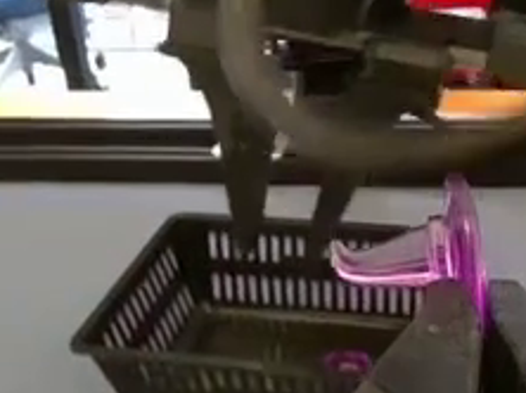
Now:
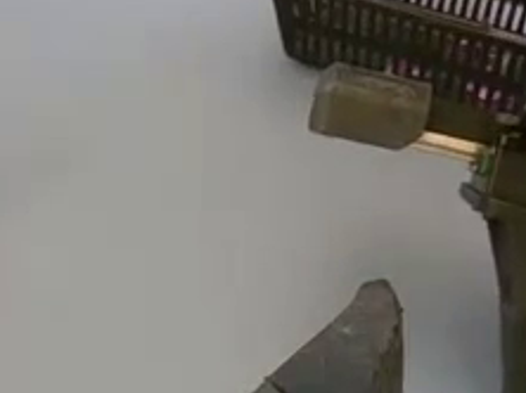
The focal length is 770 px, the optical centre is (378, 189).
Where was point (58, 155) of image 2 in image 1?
out of view
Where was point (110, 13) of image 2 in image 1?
out of view
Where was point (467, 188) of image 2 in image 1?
out of view
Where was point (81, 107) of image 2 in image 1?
out of view
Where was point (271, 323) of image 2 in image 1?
out of view
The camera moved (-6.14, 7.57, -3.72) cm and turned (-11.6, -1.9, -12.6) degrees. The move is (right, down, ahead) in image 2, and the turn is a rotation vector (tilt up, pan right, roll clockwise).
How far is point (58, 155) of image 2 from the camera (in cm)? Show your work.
Same point in image 1: out of view, so can't triangulate
Depth by eye ≈ 32.1 cm
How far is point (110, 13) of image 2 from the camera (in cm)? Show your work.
Same point in image 1: out of view, so can't triangulate
Depth by eye ≈ 40.9 cm
